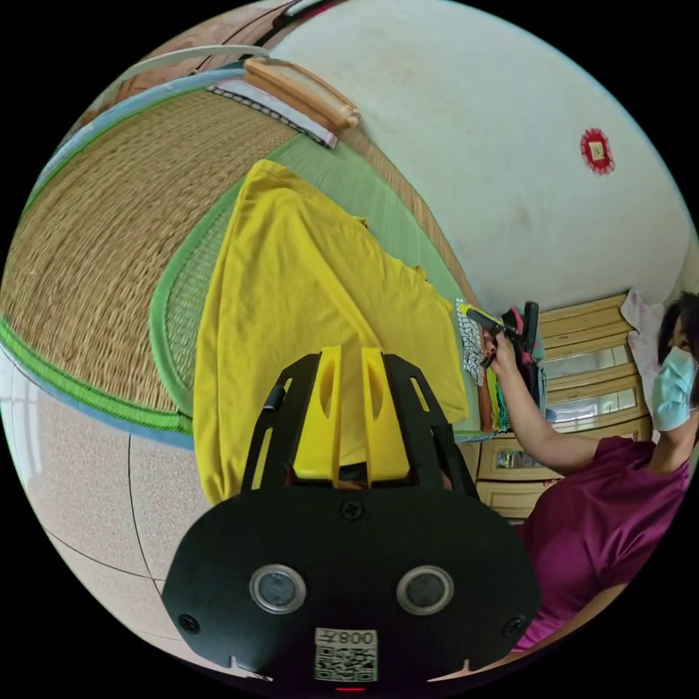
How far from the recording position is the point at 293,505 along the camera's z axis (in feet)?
0.15

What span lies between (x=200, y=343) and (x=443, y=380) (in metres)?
0.58

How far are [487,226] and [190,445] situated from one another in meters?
1.51

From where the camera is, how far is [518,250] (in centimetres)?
100.6

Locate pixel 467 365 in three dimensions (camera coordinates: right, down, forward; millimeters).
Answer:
(505, 46, 834)

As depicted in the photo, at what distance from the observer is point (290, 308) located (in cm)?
22.6

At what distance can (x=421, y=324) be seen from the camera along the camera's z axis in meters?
0.51

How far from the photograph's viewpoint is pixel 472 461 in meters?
1.59

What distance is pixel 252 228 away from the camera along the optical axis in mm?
206

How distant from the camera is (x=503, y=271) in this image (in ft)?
4.02

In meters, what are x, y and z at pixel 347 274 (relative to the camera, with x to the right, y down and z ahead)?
(-0.010, -0.128, 0.310)

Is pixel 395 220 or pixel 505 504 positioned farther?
pixel 505 504

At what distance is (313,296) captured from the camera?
0.824 ft

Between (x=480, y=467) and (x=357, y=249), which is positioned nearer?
(x=357, y=249)

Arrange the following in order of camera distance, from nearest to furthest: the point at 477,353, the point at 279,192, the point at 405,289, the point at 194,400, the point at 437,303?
the point at 194,400 < the point at 279,192 < the point at 405,289 < the point at 437,303 < the point at 477,353

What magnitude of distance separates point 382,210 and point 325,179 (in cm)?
22.7

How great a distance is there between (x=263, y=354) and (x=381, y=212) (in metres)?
0.55
